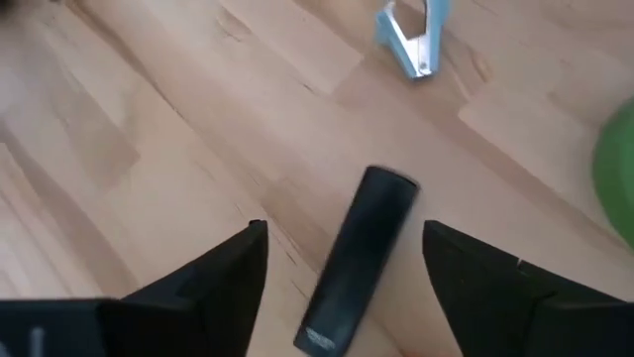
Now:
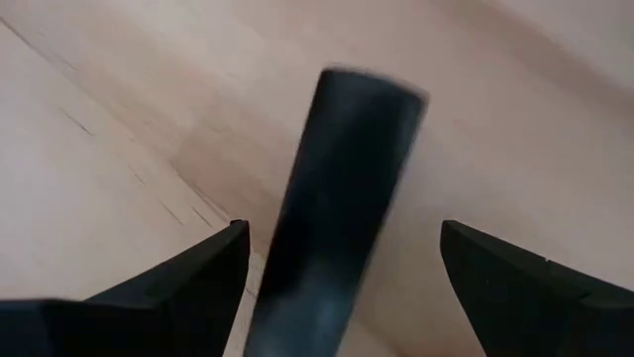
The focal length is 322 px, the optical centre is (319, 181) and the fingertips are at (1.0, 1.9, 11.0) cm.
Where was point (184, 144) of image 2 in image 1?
[269, 190]
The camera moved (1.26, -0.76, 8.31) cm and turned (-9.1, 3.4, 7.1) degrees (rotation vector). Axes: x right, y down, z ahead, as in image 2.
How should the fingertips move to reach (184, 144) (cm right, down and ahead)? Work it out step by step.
Same point in image 1: (269, 190)
Lens distortion: small
Corrected for the turn = (269, 190) rotated by (9.1, -3.4, -7.1) degrees = (247, 146)
Shift in x = 247 − 184 = 63 px
Pixels from centre = 247 − 319 = -72 px
Depth = (focal length × move right − pixels from centre × move ahead) ÷ shift = (322 × 1.26 − (-72) × 8.31) ÷ 63 = (405.72 − (-598.32)) ÷ 63 = 1004.04 ÷ 63 = 15.9 cm
Right of the camera = (x − centre x) × depth ÷ focal length = (184 − 319) × 15.9 ÷ 322 = -6.7 cm
Down from the camera = (y − centre y) × depth ÷ focal length = (144 − 181) × 15.9 ÷ 322 = -1.8 cm
Offset = (right, down, depth) − fingertips = (-6.7, -1.8, 15.9) − (1.0, 1.9, 11.0) = (-7.7, -3.7, 4.9) cm
Between the fingers? no
